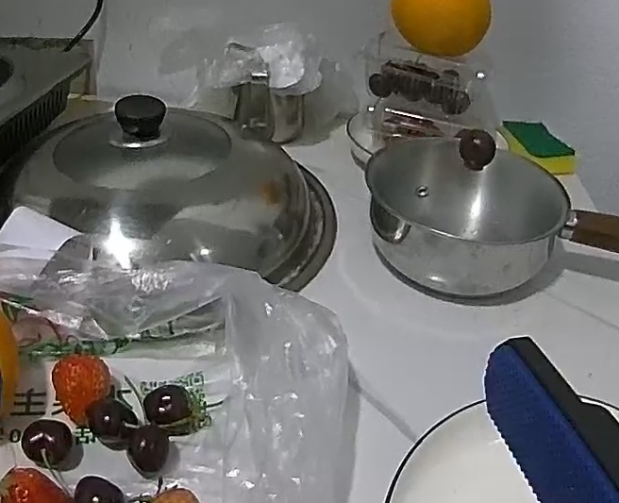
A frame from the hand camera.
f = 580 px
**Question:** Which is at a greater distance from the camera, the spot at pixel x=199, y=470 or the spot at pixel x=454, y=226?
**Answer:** The spot at pixel x=454, y=226.

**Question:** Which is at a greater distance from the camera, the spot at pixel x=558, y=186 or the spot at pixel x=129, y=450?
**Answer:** The spot at pixel x=558, y=186.

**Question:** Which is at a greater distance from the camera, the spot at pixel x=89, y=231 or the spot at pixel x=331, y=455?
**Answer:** The spot at pixel x=89, y=231.

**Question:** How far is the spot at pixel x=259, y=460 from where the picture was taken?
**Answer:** 25.5cm.

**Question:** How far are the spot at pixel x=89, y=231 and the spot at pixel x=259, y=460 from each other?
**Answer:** 21.7cm.

